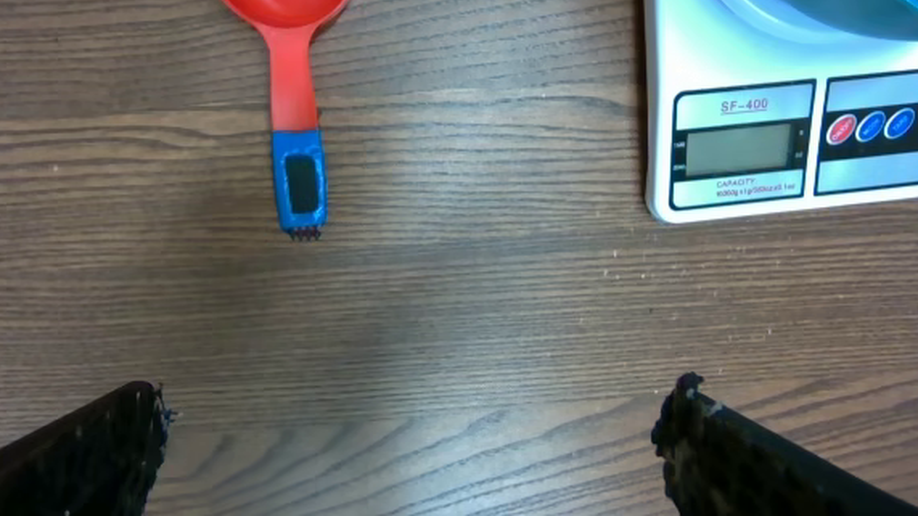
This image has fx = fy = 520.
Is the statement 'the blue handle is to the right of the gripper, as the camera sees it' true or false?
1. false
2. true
1
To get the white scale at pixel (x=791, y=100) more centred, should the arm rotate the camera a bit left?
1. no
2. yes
1
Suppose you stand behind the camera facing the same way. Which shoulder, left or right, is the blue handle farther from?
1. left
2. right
2
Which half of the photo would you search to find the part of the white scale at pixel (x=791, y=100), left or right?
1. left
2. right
2
